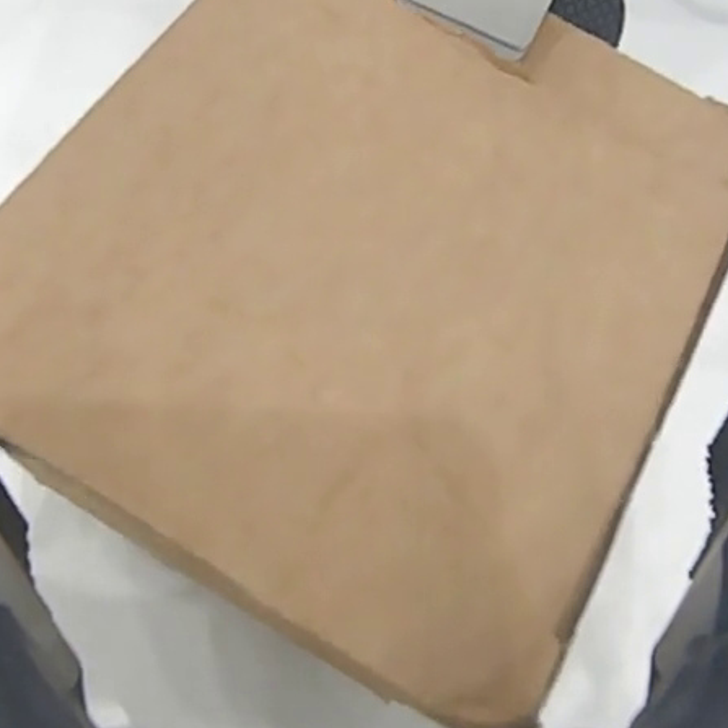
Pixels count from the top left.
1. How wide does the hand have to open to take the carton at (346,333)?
That'd be about 9 centimetres.
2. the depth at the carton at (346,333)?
It's roughly 10 centimetres from the lens.
